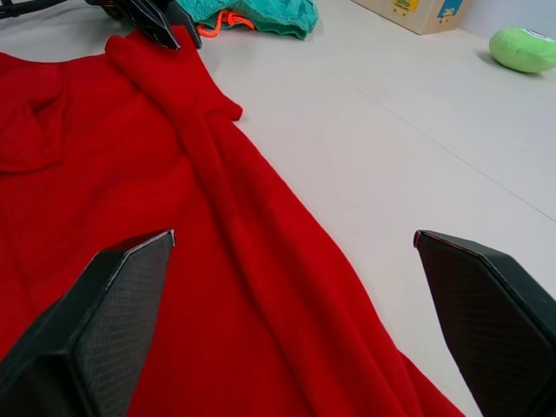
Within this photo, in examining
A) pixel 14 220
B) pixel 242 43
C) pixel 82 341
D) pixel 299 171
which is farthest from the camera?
pixel 242 43

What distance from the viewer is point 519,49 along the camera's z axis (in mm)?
484

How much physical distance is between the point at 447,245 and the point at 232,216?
140 mm

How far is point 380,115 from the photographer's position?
1.128ft

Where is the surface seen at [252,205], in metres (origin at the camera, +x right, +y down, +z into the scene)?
(-0.017, 0.000, 0.214)

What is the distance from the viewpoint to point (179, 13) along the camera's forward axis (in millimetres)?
334

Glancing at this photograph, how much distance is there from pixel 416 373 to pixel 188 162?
0.612ft

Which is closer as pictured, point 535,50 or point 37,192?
point 37,192

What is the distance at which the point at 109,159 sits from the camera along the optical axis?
23.0cm

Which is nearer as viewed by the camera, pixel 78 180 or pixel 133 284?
pixel 133 284

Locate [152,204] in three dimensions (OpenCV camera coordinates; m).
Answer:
(-0.078, -0.001, 0.208)

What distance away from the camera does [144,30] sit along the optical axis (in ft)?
1.016

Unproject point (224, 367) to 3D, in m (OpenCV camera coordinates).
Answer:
(-0.024, 0.072, 0.151)

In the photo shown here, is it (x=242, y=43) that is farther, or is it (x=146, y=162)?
(x=242, y=43)

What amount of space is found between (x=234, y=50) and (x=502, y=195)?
31.7 centimetres

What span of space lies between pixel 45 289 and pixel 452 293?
0.176 meters

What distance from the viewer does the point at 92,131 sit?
245 millimetres

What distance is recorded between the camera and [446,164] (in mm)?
297

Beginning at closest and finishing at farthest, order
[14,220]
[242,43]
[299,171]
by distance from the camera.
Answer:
[14,220] → [299,171] → [242,43]

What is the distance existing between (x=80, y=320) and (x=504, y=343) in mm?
77

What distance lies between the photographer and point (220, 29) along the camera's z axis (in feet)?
1.393

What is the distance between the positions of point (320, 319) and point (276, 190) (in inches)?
3.37

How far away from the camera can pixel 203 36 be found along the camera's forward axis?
0.406m
